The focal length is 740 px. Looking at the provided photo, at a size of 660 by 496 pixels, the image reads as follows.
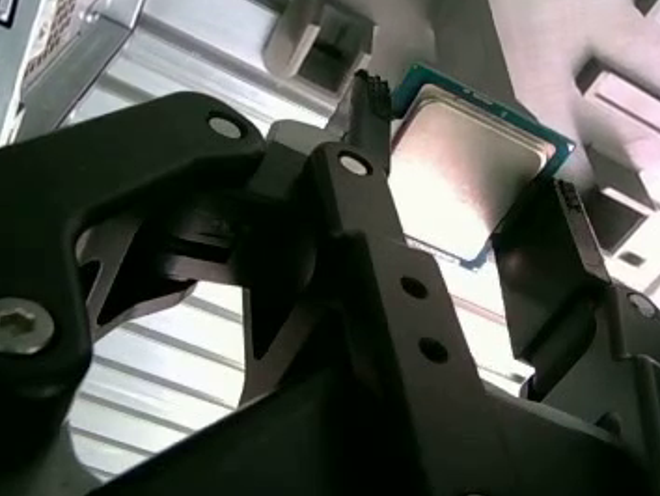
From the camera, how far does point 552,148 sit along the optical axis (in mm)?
144

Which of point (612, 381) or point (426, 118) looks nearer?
point (612, 381)

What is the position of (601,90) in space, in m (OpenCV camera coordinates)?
(0.133, -0.077, 0.349)

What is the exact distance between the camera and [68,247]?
0.262ft

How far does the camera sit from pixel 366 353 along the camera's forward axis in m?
0.083

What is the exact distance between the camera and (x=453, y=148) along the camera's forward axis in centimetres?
14.5

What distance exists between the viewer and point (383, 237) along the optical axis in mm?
97

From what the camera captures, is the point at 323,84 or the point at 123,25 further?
the point at 123,25

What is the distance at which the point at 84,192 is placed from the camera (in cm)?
8.7

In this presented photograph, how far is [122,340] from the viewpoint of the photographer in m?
0.500

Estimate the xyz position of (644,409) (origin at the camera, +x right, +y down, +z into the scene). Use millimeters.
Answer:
(40, 21, 92)

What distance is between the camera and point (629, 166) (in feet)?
1.270

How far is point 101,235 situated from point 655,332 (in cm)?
8.3

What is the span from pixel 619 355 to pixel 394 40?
0.896 feet

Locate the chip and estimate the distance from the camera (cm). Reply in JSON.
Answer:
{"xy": [468, 170], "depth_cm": 14.8}

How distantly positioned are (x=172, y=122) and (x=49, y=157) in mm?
20

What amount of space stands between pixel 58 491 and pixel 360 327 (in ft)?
0.115

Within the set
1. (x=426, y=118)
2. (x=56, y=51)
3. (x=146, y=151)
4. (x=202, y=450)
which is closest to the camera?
(x=202, y=450)
